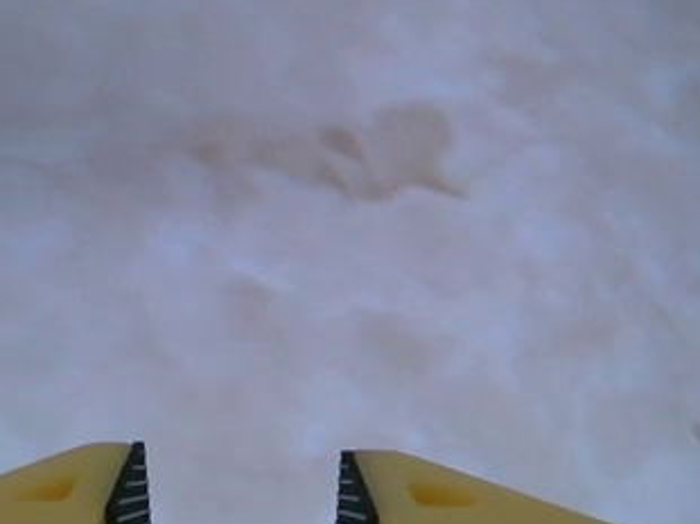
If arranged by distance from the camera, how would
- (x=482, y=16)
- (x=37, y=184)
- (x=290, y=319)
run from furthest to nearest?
(x=482, y=16)
(x=290, y=319)
(x=37, y=184)

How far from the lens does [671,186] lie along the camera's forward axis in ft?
0.928

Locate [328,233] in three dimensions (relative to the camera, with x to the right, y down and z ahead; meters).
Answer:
(-0.006, -0.008, 0.237)

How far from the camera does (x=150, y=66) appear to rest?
21.8 centimetres

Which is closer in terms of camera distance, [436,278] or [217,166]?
[217,166]

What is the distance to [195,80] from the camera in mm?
223

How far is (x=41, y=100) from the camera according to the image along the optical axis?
207 millimetres

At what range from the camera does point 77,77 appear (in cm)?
21.1

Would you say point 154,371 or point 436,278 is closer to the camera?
point 154,371

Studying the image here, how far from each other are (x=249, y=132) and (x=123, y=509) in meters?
0.153

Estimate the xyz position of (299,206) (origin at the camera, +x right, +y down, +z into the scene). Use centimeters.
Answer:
(-1.4, -1.5, 23.4)

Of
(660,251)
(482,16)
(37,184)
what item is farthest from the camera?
(660,251)

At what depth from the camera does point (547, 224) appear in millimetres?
264

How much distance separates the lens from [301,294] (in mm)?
234

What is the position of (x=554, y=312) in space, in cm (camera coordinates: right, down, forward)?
(5.7, 1.4, 26.5)

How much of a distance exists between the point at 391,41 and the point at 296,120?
37 mm

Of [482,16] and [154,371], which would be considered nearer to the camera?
[154,371]

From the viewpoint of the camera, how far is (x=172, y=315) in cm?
22.0

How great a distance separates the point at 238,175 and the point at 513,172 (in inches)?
3.23

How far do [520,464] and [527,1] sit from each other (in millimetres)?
132

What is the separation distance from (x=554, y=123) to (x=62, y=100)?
0.466ft

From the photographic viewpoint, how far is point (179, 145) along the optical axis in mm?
221

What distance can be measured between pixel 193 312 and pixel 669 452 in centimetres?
15.0
